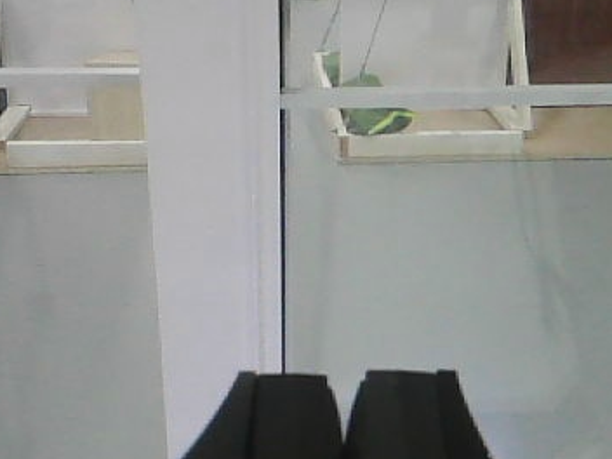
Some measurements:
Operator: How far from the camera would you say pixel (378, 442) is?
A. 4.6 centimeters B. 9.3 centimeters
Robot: B. 9.3 centimeters
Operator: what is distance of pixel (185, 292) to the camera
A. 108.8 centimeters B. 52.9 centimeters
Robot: B. 52.9 centimeters
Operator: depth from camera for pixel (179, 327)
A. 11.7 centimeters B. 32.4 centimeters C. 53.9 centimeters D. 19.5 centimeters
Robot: C. 53.9 centimeters
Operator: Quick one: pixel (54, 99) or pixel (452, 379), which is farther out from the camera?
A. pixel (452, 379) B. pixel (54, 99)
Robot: B. pixel (54, 99)
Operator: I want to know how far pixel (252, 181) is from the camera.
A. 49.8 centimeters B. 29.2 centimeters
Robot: A. 49.8 centimeters
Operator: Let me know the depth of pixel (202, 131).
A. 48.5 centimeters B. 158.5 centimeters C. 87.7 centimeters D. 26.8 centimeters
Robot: A. 48.5 centimeters
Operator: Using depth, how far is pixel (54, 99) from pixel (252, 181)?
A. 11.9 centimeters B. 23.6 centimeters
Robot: A. 11.9 centimeters
